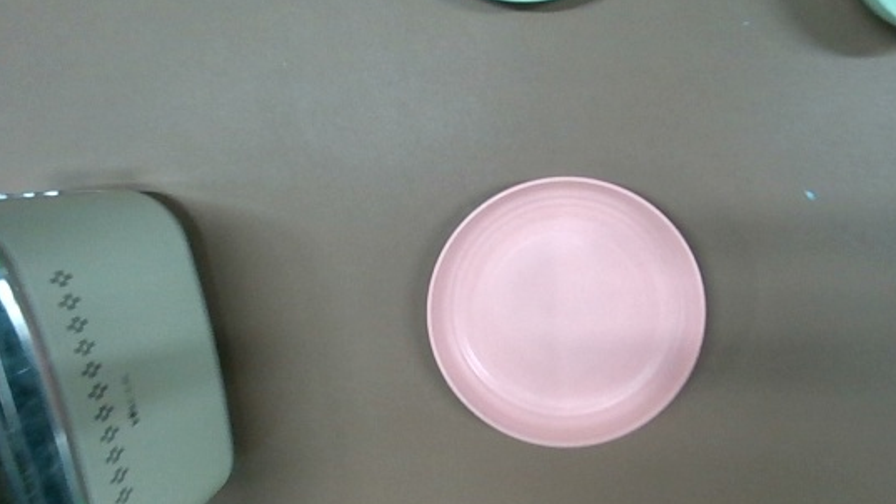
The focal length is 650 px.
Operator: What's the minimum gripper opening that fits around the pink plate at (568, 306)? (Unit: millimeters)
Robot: Around 198mm.
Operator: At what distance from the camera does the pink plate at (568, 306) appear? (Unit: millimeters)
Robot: Around 484mm.
